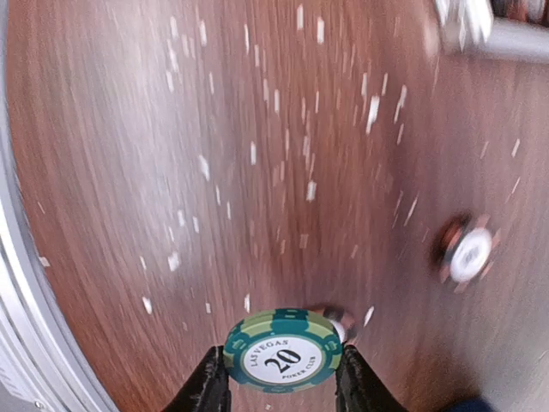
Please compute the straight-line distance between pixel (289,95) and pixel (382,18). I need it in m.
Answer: ~0.06 meters
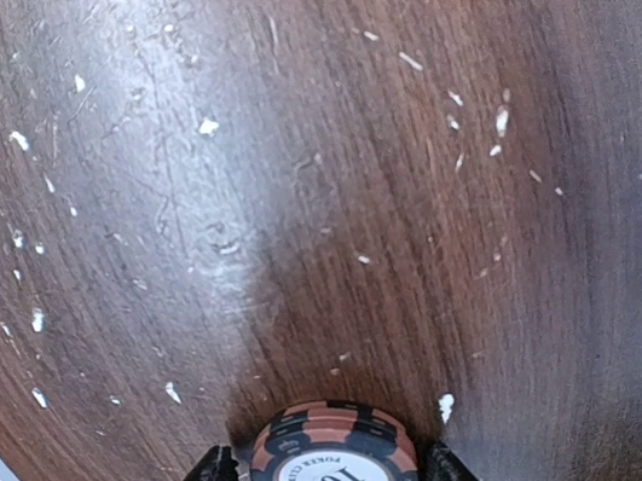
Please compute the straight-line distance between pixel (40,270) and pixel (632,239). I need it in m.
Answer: ~0.13 meters
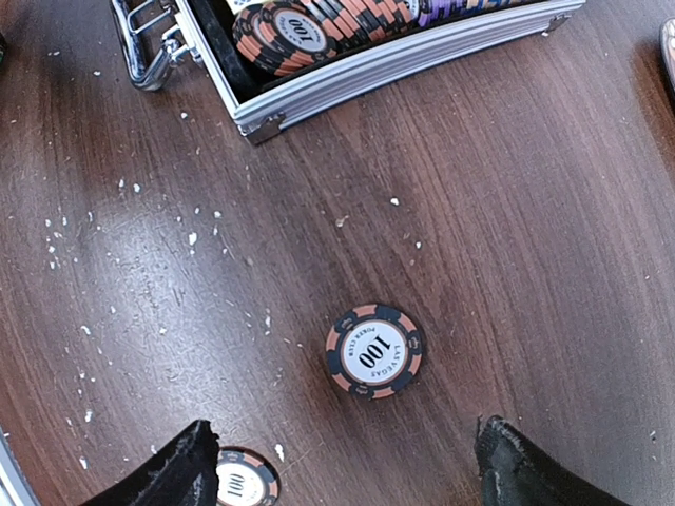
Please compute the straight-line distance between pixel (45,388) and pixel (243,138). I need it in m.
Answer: ~0.17 meters
